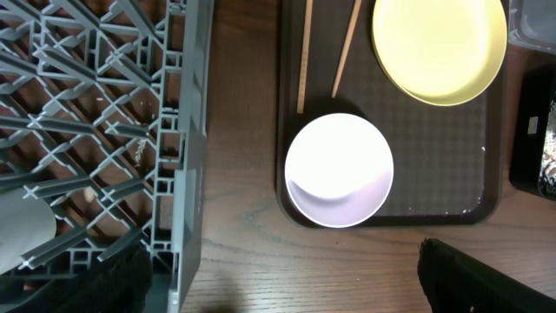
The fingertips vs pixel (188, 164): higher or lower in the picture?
lower
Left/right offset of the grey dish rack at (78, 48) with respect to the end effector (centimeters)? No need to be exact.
20 centimeters left
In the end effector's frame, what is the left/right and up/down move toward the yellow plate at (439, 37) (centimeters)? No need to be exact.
20 centimeters right / 5 centimeters up
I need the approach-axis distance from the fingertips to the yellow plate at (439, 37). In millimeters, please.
321 millimeters
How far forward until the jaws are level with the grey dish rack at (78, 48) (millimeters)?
231 millimeters
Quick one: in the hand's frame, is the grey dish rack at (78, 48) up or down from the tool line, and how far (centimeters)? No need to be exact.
5 centimeters up
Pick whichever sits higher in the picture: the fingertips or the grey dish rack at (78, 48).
the grey dish rack at (78, 48)
